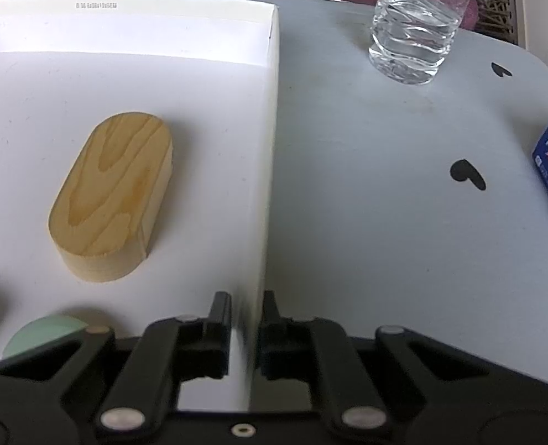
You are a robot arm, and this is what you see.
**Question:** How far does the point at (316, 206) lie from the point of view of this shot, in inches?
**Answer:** 8.7

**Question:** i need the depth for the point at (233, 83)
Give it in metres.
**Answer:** 0.273

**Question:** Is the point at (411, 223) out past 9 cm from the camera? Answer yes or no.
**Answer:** Yes

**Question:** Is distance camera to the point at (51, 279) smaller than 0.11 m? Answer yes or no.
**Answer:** No

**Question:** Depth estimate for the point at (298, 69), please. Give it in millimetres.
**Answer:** 300

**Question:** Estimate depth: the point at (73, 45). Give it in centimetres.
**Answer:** 27.4

